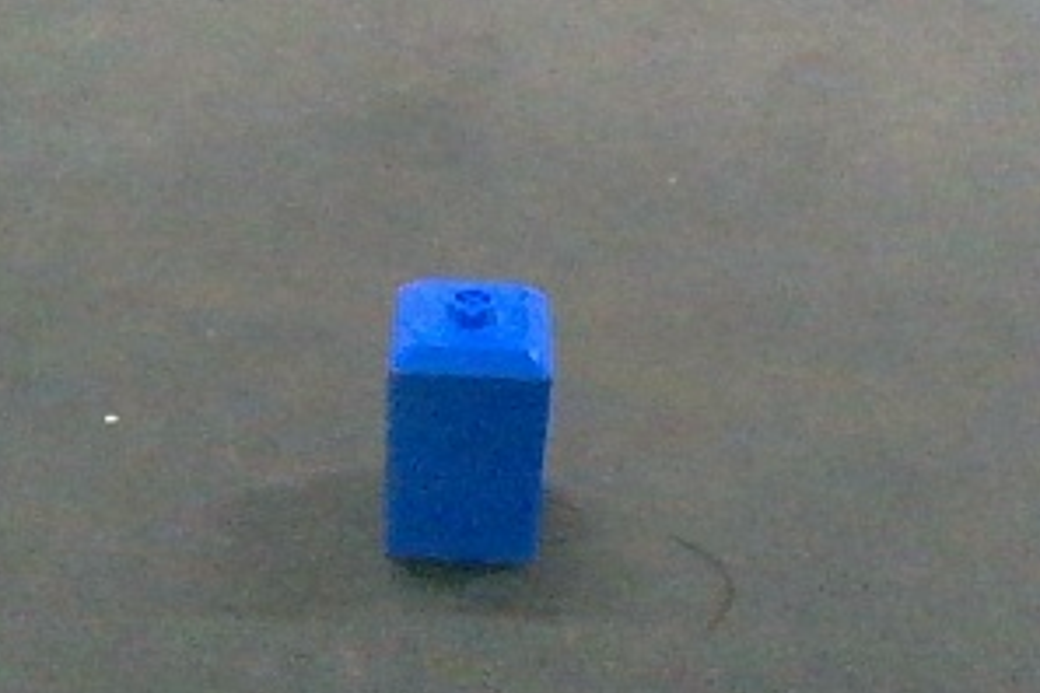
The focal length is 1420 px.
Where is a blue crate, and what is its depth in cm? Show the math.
Location: (470, 344)
Edge pixels: (464, 560), (474, 280)
Apparent span = sqrt((474 - 464)^2 + (560 - 280)^2) = 280 px
Real span ≈ 8.2 cm
Depth = focal length * real span / apparent span = 1420 * 8.2 / 280 = 41.6 cm
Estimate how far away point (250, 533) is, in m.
0.42
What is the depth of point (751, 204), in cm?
64.3
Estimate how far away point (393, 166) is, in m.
0.66
